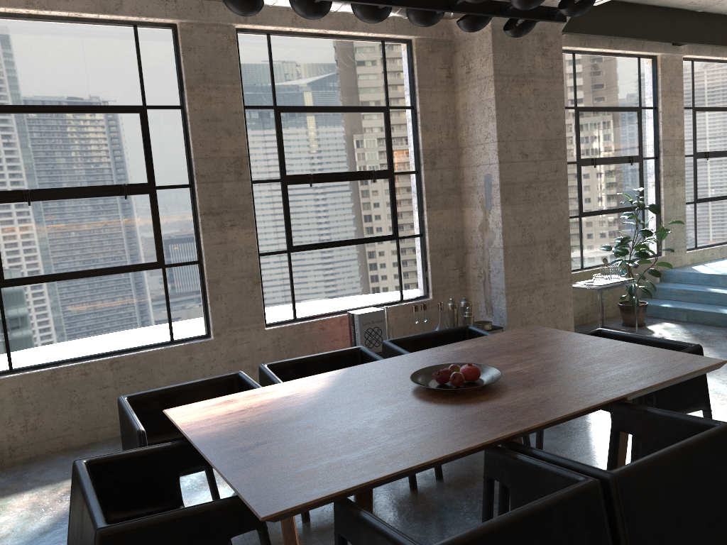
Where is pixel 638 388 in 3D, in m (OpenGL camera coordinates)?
(1.20, -0.51, -2.75)

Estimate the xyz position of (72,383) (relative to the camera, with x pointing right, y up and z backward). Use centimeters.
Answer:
(-217, -83, -469)

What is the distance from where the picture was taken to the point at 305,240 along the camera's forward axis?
566cm

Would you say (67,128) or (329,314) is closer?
(67,128)

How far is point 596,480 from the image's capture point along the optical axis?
6.52ft

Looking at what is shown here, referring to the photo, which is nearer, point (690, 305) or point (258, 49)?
point (258, 49)

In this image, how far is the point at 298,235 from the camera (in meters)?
5.62

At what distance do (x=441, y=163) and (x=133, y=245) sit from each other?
3042 millimetres

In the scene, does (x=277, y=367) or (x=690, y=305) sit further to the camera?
(x=690, y=305)

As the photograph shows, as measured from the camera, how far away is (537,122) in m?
6.11

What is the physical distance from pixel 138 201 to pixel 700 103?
24.2ft

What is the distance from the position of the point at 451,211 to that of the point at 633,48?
330 centimetres

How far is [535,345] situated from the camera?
11.9 feet

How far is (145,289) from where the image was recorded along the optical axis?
4.99 metres

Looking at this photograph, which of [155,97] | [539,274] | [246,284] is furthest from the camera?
[539,274]

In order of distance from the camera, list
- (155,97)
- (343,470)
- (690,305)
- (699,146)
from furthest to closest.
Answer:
(699,146) > (690,305) > (155,97) > (343,470)

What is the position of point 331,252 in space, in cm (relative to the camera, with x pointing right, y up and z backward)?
(-30, 18, -579)

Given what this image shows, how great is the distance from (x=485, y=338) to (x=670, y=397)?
1.07 meters

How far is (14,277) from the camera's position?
4527 mm

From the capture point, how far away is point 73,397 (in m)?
4.70

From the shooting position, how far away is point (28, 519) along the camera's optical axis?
3625 mm

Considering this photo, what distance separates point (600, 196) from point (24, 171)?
610cm

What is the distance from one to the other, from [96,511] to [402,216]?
4500 mm
